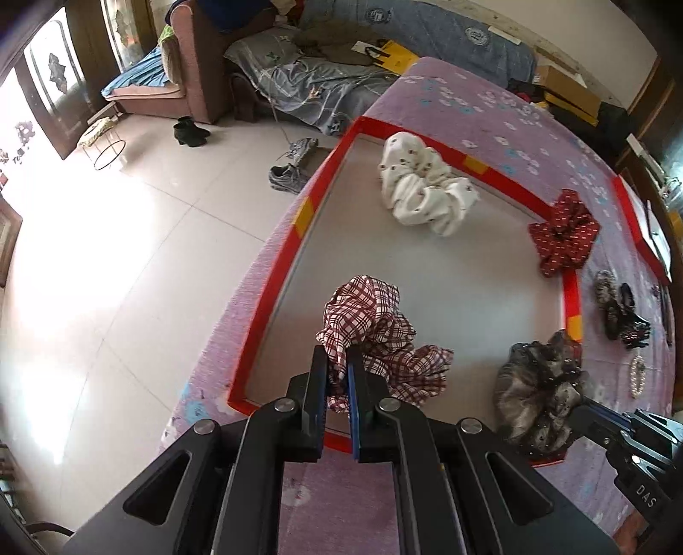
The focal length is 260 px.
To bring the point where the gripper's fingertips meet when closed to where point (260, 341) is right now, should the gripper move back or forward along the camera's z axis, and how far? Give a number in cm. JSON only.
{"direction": "forward", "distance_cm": 2.3}

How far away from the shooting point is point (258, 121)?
138.5cm

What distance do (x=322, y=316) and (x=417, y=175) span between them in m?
0.136

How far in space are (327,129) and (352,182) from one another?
117.5cm

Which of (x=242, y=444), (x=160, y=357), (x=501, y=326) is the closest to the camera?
(x=242, y=444)

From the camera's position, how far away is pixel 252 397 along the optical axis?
0.143m

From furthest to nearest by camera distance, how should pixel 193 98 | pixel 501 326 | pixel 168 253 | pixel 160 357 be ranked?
pixel 193 98 → pixel 168 253 → pixel 160 357 → pixel 501 326

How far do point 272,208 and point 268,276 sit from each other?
1081mm

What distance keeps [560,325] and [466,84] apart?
494 millimetres

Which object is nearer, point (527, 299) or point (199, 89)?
point (527, 299)

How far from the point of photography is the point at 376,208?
204 mm

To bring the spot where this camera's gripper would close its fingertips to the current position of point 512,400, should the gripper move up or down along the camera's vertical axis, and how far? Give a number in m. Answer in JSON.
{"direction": "down", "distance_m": 0.043}

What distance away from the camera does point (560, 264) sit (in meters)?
0.185

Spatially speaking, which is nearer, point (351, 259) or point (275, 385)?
point (275, 385)

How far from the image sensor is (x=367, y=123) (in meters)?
0.223

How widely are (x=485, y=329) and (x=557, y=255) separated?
116 millimetres

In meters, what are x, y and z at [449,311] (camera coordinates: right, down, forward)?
(0.081, 0.019, 0.180)

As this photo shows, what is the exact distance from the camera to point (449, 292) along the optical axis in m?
0.186

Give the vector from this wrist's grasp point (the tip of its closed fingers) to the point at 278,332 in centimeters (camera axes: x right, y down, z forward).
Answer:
(-3.8, -0.5, 3.0)

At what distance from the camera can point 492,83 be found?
0.409m

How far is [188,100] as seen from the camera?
1166 mm

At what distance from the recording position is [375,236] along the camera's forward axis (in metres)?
0.194

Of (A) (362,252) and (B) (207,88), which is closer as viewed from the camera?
(A) (362,252)

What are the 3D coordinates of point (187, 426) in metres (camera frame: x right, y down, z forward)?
(-0.104, 0.095, 0.137)

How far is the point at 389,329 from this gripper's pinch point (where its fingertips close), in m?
0.029

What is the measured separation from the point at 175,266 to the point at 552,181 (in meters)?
1.283

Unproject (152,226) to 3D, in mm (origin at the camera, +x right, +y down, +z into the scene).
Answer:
(-959, -302, 1069)
